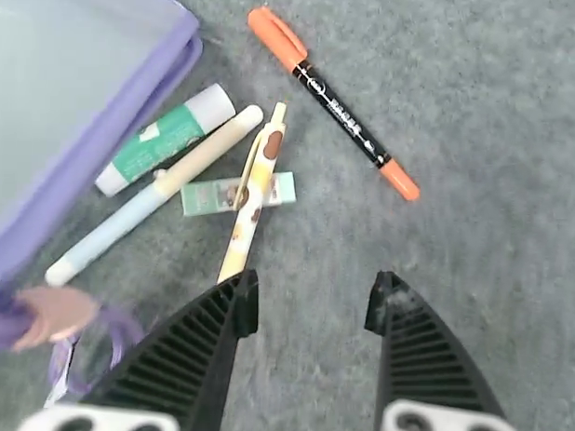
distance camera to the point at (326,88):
23.6 cm.
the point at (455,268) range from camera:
23.9 cm.
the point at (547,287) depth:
24.2 cm.
